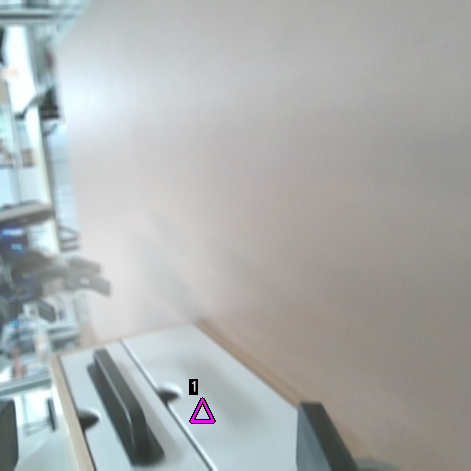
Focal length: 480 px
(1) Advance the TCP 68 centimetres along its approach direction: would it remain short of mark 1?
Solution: no
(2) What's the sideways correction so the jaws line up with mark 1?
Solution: 2.3 centimetres to the right
